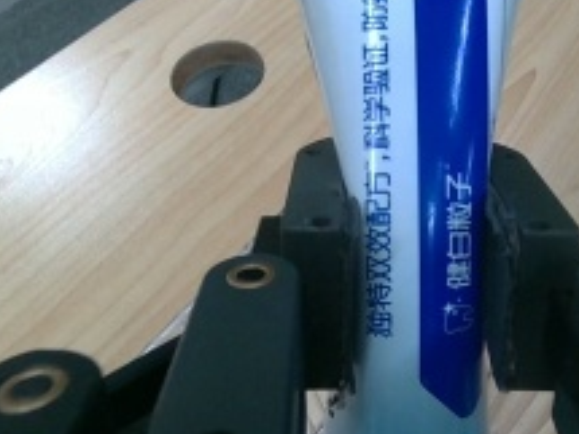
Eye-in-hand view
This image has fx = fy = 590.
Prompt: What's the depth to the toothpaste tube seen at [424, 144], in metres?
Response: 0.09

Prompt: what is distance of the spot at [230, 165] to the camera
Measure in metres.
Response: 0.28

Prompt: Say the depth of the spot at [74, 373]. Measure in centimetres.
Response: 7

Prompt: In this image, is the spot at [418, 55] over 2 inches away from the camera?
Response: Yes

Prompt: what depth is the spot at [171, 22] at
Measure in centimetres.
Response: 34

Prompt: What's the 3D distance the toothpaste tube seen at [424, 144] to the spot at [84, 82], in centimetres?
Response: 27

